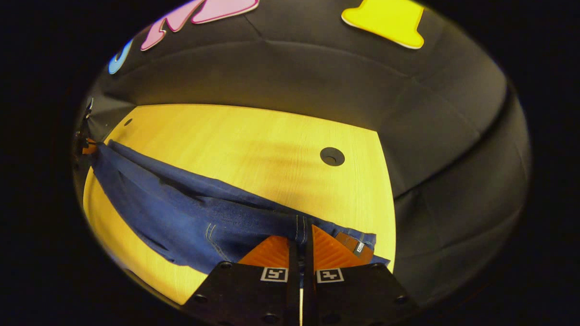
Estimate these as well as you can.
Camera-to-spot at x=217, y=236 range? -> 14.2 cm
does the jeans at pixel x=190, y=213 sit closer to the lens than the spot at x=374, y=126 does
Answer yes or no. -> yes
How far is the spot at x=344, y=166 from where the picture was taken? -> 30.5 cm
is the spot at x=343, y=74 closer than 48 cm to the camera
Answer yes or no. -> yes
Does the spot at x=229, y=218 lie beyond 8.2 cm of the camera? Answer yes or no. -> yes
